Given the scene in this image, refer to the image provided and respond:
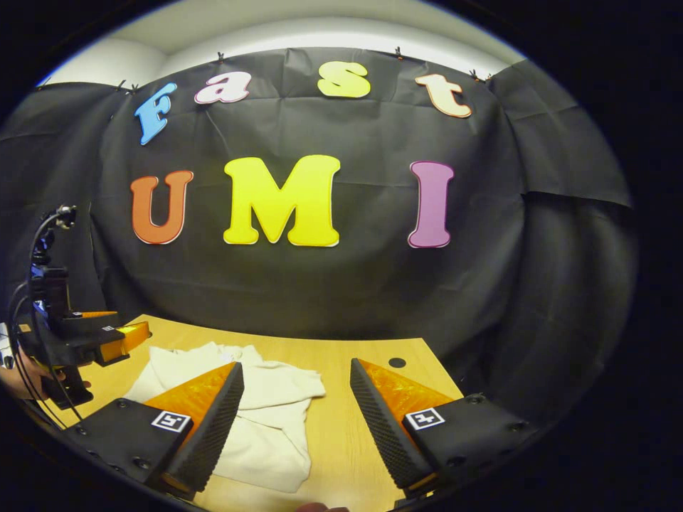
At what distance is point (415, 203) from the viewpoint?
694mm

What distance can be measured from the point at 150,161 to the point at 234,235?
0.545 m

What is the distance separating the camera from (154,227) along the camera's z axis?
63.7 centimetres

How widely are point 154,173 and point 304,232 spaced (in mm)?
673

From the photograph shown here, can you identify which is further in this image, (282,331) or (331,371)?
(282,331)

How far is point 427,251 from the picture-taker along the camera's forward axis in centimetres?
72.0

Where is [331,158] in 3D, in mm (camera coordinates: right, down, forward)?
(-18, -349, 657)

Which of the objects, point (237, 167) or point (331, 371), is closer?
point (331, 371)

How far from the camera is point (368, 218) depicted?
692mm

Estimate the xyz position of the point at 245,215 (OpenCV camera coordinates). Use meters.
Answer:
(-0.303, -0.152, 0.665)

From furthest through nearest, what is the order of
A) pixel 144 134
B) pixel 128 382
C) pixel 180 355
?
1. pixel 144 134
2. pixel 180 355
3. pixel 128 382

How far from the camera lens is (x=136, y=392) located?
0.259 metres

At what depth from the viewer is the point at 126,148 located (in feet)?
1.806

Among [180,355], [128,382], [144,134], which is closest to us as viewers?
[128,382]

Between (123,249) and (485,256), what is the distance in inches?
57.64

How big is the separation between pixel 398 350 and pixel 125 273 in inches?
45.51

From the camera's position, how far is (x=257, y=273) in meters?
0.697

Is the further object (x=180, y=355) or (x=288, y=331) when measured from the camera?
(x=288, y=331)

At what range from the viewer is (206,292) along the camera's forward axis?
2.278 feet

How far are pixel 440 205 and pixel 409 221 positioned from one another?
13.2 centimetres

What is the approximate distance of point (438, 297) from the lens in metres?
0.753

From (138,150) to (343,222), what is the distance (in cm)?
94.9

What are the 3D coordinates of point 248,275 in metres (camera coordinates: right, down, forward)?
(-0.303, 0.073, 0.696)
